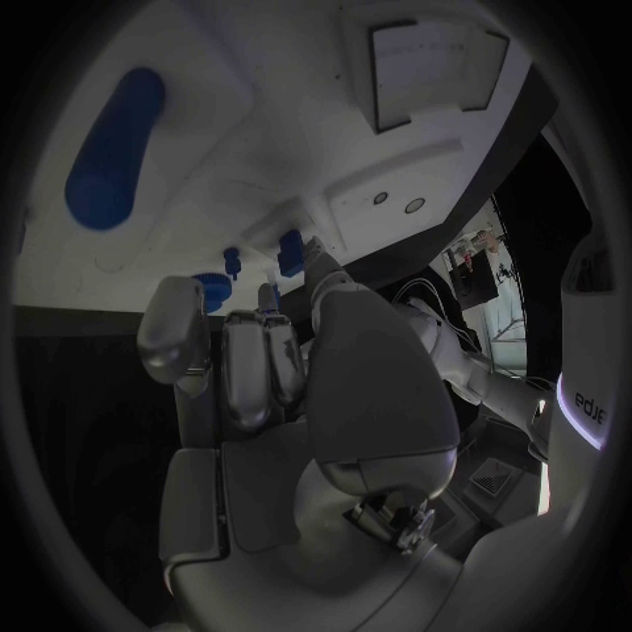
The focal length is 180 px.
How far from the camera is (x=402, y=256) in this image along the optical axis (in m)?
0.33

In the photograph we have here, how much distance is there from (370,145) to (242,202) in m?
0.08

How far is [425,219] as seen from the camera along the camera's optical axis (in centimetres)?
18.4

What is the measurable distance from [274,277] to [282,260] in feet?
0.30

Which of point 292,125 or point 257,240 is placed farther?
point 257,240

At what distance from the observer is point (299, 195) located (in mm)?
110

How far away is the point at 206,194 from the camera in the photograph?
0.261 feet

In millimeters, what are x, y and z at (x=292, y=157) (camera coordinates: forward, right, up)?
(82, -10, 70)

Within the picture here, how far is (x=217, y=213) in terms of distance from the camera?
0.10 metres

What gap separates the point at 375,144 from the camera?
0.08 meters

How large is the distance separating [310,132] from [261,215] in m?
0.06

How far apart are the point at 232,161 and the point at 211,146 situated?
0.047ft

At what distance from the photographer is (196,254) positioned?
0.12 m

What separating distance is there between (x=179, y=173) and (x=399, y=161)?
13.1 centimetres

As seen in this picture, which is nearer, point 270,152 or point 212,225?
point 270,152

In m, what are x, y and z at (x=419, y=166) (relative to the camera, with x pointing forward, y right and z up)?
(0.097, 0.079, 0.087)

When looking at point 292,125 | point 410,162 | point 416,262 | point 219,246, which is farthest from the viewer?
point 416,262

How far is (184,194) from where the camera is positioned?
71 millimetres

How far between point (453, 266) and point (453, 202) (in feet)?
4.96

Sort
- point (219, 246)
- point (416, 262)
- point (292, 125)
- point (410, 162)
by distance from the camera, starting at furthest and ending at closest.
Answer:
point (416, 262), point (219, 246), point (410, 162), point (292, 125)

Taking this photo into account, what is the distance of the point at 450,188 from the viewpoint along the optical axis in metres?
0.13

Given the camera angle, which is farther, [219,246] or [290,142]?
[219,246]

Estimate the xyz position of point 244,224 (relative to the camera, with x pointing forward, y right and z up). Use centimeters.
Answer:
(11.8, -4.9, 5.4)
